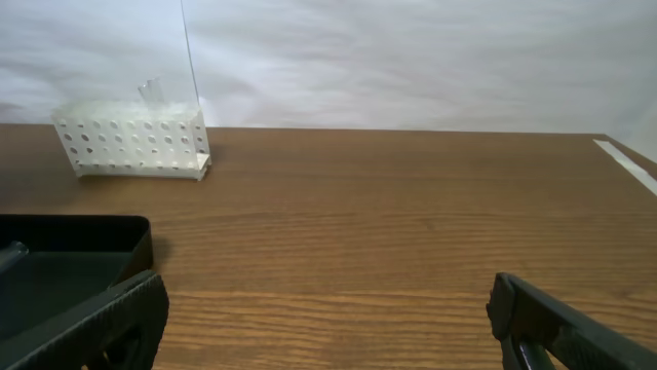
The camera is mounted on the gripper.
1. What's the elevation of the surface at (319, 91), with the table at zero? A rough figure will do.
around 7 cm
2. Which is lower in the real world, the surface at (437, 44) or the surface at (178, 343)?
the surface at (178, 343)
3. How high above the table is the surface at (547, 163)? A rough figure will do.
around 0 cm
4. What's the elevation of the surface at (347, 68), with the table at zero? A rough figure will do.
around 11 cm
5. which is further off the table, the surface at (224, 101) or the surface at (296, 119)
the surface at (224, 101)
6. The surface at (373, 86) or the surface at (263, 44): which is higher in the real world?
the surface at (263, 44)
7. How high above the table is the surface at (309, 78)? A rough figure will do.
around 9 cm
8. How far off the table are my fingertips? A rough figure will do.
around 17 cm
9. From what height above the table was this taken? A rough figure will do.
around 25 cm
